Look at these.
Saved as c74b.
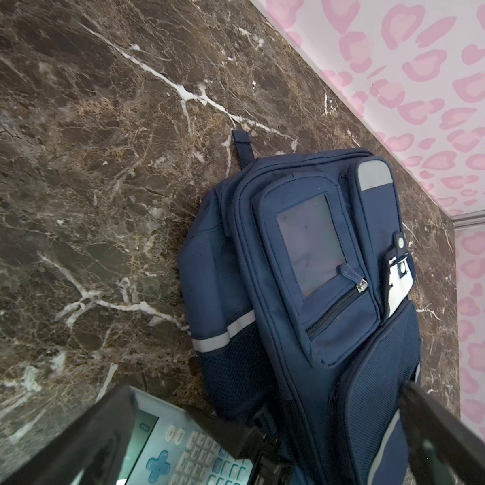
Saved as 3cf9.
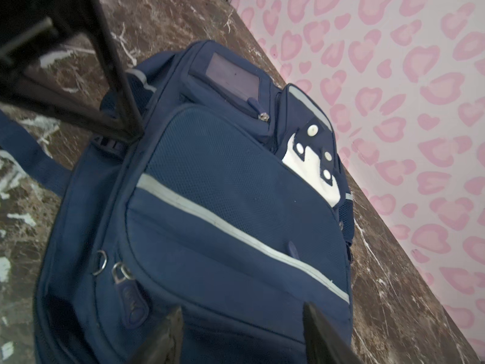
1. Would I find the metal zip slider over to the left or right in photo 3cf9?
Left
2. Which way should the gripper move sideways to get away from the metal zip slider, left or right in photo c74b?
Left
